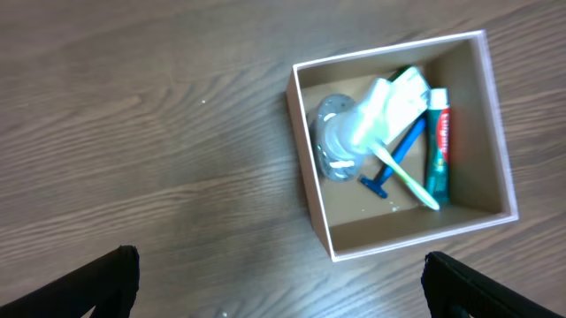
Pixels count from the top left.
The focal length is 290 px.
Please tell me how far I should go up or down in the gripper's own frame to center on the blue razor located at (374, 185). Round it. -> down: 12 cm
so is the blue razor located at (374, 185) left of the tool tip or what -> no
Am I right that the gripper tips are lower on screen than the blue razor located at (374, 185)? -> yes
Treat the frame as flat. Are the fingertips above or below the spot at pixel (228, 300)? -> above
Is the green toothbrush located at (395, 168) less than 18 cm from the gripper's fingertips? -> no
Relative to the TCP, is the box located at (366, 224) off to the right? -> yes
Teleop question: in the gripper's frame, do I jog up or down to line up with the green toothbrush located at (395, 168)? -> down
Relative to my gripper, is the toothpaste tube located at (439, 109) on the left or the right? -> right
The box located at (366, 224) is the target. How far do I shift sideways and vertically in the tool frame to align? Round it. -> right: 10 cm, down: 15 cm
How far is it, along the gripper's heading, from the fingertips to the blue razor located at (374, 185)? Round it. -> ~24 cm
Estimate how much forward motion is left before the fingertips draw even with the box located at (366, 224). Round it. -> ~21 cm
